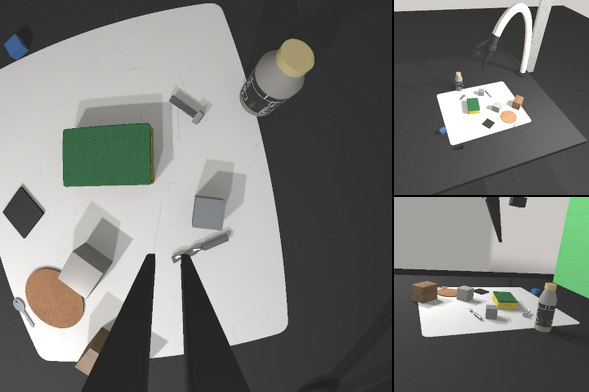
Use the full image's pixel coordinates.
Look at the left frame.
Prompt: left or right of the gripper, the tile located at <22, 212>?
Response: Left.

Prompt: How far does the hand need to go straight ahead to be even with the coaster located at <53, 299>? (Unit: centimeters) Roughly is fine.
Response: 17 cm.

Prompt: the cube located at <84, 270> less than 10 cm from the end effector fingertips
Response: No.

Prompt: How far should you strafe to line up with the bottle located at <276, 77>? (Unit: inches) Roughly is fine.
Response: Right by 4 in.

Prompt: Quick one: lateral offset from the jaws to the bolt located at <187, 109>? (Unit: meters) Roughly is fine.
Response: Right by 0.02 m.

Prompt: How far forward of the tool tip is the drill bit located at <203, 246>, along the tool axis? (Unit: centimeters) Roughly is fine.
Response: 18 cm.

